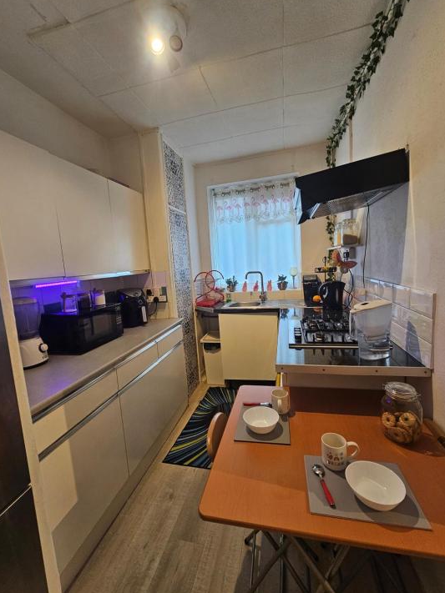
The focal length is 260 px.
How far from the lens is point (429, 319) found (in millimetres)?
1018

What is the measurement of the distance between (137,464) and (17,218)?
160cm

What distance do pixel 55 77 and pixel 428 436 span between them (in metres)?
2.69

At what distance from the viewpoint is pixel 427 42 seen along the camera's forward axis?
954mm

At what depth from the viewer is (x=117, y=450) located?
1.49 meters

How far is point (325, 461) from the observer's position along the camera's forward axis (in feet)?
2.69

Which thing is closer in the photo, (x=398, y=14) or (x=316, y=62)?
(x=398, y=14)

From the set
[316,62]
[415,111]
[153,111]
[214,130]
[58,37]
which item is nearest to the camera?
[415,111]

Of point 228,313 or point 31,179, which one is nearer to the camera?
point 31,179

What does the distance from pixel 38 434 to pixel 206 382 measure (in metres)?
2.14

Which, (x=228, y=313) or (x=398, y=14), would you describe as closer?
(x=398, y=14)

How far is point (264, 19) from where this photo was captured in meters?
1.31

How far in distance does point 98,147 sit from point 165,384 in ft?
7.22

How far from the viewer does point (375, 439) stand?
94 centimetres

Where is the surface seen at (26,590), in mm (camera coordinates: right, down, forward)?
(-582, 874, 766)

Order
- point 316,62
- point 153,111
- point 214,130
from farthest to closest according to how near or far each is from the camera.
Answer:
point 214,130
point 153,111
point 316,62

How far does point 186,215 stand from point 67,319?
1.84 metres

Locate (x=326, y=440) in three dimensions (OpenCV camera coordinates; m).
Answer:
(0.34, 0.47, 0.84)

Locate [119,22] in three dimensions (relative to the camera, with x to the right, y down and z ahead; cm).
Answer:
(-50, -135, 126)

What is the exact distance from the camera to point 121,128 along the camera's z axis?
2.29 m

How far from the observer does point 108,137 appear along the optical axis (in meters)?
2.42

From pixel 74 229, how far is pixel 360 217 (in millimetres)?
1971

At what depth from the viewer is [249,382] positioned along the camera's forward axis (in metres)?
2.89
